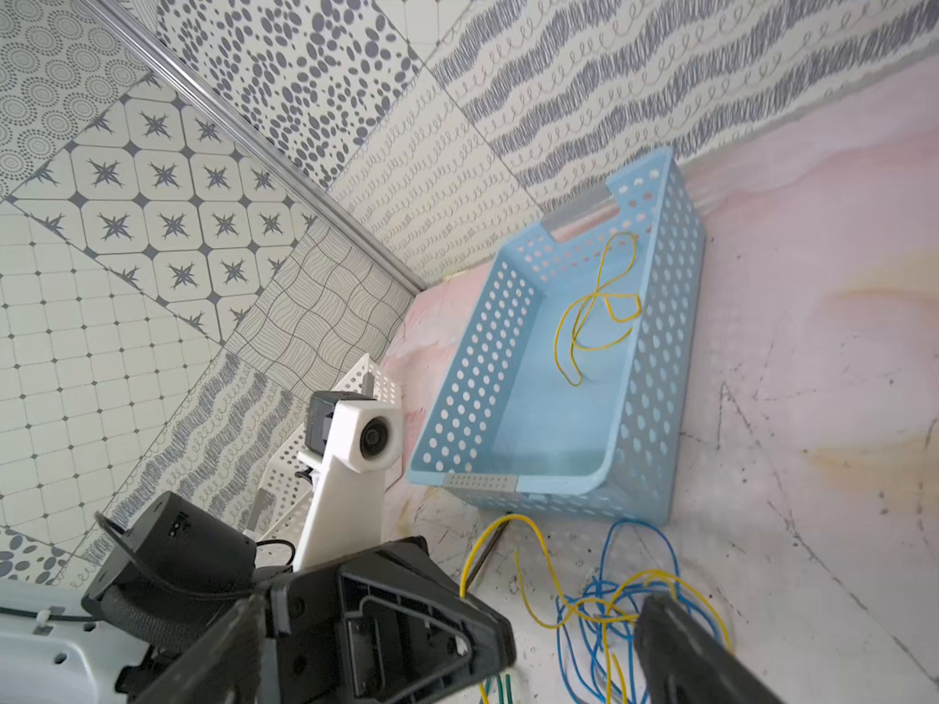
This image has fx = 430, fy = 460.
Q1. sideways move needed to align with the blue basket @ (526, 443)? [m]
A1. Looks like 0.075 meters to the right.

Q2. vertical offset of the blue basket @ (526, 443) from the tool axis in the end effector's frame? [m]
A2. Move 0.152 meters down.

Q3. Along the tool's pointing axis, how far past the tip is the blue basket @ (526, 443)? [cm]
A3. Close to 28.3 centimeters.

